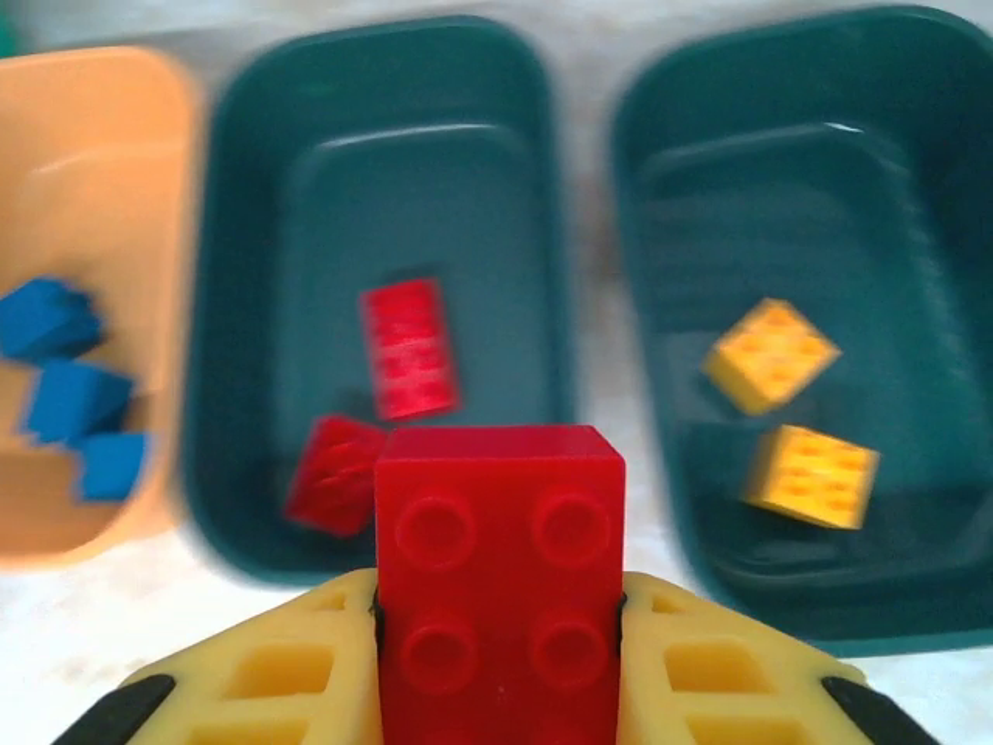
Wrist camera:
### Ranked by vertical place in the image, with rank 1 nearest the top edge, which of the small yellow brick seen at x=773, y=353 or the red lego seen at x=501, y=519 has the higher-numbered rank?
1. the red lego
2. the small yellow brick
1

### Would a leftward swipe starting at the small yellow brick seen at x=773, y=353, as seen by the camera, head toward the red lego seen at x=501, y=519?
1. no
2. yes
2

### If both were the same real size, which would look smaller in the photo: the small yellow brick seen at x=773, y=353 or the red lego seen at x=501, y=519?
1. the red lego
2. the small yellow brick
2

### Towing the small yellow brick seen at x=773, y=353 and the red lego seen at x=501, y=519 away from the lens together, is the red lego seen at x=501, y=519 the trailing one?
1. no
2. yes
2

